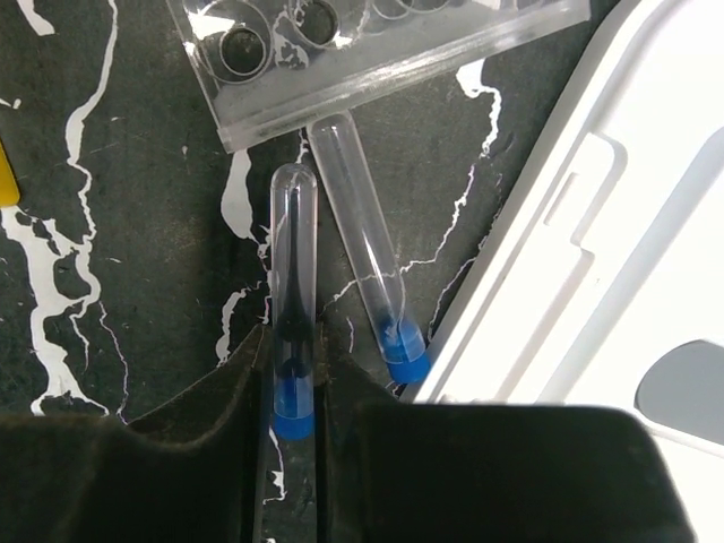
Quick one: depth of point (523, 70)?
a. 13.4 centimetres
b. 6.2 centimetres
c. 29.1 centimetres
a

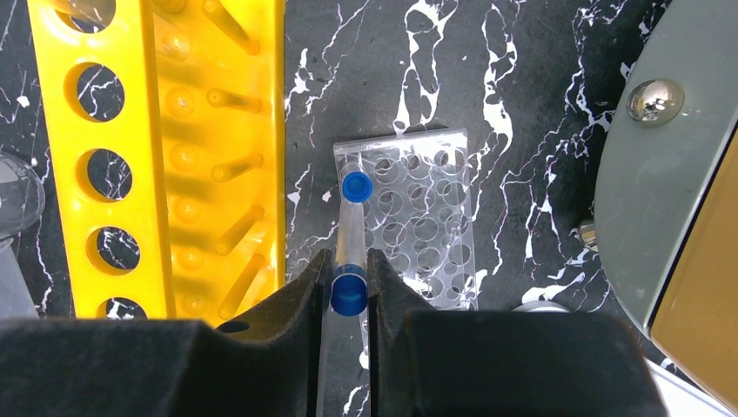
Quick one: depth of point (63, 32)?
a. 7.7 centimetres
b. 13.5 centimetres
b

